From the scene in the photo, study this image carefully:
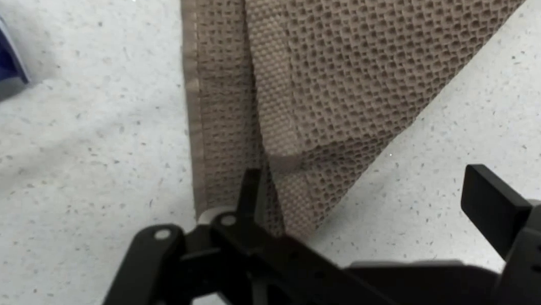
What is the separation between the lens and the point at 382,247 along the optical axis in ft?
0.770

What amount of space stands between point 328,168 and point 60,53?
0.450 feet

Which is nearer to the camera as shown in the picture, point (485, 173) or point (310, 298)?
point (310, 298)

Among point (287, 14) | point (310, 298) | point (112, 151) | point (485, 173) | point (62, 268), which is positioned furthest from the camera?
point (62, 268)

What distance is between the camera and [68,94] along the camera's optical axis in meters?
0.183

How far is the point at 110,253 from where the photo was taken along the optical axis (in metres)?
0.218

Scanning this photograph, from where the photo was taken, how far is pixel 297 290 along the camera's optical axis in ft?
0.268

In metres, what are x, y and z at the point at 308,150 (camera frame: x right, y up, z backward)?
(0.019, 0.001, -0.181)

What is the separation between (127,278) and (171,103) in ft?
0.365

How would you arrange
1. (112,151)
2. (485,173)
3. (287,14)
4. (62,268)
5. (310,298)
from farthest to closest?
(62,268) > (112,151) > (287,14) > (485,173) > (310,298)

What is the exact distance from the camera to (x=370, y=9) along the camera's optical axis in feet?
0.556

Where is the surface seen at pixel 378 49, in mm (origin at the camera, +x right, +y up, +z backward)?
(51, 49, -172)

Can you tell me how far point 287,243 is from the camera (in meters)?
0.097

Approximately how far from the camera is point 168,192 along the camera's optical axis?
0.679ft

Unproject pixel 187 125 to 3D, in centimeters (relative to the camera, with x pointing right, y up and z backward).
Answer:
(-4.2, 1.4, -19.3)

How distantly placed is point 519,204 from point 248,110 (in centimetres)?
12.4

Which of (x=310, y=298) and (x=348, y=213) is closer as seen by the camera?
(x=310, y=298)

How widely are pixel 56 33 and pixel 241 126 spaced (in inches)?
3.67

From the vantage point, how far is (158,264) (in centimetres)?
9.7

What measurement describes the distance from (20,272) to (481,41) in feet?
0.883

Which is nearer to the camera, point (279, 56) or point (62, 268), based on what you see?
point (279, 56)

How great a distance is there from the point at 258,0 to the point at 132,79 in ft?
0.233

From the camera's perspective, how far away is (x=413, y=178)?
21.7cm
